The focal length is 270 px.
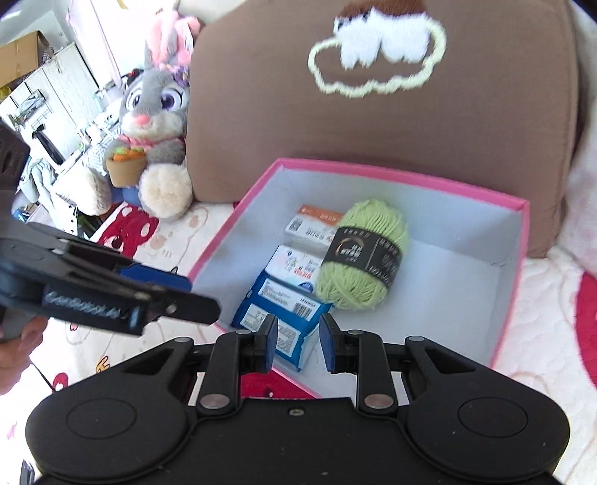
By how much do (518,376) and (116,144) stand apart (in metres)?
0.775

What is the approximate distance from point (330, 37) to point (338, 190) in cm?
17.9

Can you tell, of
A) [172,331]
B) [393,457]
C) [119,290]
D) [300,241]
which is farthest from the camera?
[172,331]

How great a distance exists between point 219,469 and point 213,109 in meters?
0.480

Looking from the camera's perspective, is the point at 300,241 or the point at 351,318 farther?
the point at 300,241

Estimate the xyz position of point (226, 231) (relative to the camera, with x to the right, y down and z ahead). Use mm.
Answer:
(-78, -31, 310)

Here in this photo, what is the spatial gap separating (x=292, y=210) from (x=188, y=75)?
1.433 feet

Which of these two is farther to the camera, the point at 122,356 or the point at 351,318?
the point at 122,356

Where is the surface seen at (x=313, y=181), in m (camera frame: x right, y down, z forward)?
(0.022, -0.094, 0.330)

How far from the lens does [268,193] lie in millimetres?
339

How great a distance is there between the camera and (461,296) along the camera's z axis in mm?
257

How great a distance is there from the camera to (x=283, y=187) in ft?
1.162

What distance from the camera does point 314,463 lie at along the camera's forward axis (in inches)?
1.53

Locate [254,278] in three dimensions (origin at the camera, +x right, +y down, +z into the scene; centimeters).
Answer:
(-5.4, 2.6, 36.1)

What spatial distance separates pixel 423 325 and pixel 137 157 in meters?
0.577

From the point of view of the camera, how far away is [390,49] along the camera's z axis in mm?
181

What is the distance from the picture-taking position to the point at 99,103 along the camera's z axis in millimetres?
975

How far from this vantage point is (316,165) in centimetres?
30.3

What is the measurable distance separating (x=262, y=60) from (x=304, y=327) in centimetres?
33.3

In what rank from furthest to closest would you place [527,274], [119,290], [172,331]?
[172,331] → [527,274] → [119,290]

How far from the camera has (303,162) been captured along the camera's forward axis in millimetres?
312

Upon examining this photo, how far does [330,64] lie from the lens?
0.233 metres

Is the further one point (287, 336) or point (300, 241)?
point (300, 241)
